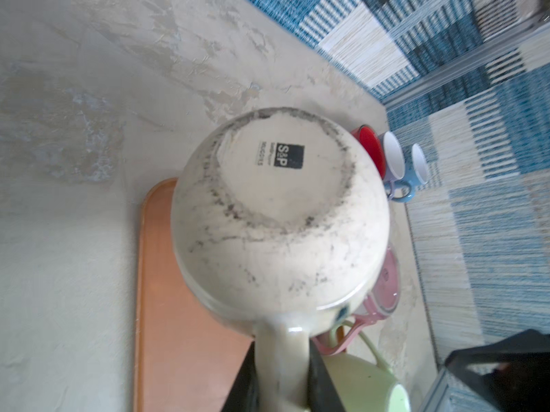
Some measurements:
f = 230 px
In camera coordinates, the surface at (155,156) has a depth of 0.228 metres.
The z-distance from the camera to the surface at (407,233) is 0.629 metres.
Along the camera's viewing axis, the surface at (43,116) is 0.180 metres out.
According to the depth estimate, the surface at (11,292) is 0.156 metres from the camera.
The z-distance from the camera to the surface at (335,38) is 0.491 metres.
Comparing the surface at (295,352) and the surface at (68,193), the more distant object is the surface at (68,193).
